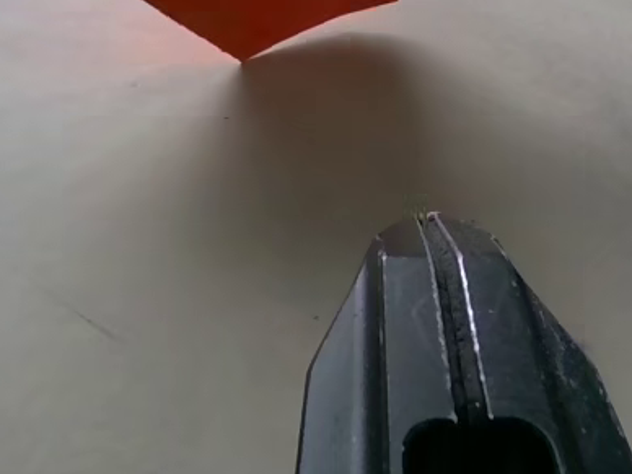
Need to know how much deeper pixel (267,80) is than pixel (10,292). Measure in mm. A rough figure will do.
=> 72
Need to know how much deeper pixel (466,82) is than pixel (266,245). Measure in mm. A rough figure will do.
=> 71
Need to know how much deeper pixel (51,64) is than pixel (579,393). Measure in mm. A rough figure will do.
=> 135
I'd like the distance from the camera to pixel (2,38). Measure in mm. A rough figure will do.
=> 201
